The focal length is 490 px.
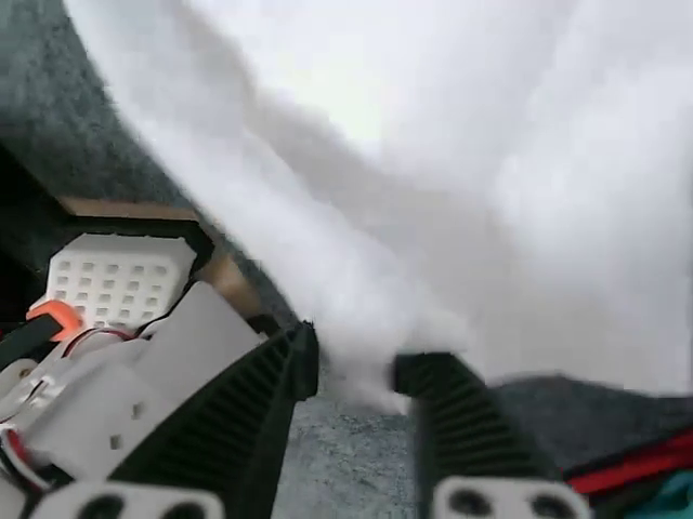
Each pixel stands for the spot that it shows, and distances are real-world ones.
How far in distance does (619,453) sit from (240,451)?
20.0 centimetres

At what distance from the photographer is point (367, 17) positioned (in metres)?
0.142

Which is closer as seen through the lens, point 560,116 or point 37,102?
point 560,116

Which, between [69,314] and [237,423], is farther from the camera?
[69,314]

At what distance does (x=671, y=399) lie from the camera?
0.648ft

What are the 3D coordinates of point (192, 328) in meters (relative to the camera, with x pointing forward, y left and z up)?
(0.195, 0.066, -0.027)

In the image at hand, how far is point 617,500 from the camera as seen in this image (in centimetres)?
20.1

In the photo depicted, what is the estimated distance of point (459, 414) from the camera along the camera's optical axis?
9.5 centimetres

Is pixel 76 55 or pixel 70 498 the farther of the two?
pixel 76 55

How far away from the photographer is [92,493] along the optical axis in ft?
0.231

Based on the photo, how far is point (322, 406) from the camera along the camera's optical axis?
24.2 centimetres

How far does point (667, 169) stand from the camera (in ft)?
0.484

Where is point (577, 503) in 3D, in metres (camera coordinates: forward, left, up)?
(0.073, -0.033, -0.037)

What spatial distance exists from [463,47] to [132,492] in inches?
5.20

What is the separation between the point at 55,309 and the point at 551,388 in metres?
0.213

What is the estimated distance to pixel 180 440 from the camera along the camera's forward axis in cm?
8.6

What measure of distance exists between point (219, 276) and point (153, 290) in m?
0.027
